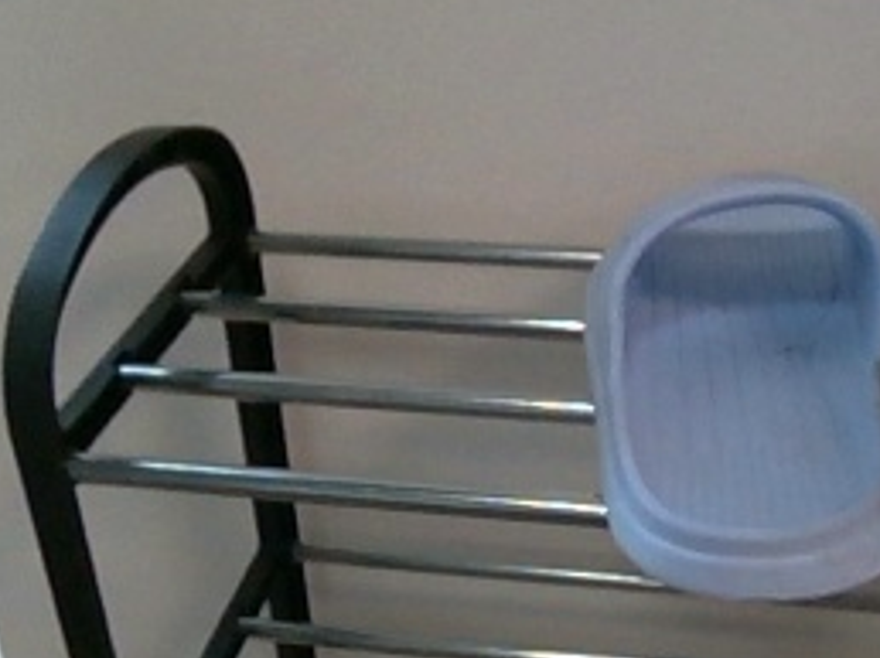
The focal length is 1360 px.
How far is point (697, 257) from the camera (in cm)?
47.8
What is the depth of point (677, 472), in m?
0.39
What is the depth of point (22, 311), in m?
0.42
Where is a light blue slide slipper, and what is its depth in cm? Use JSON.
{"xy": [741, 315], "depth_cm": 47.0}
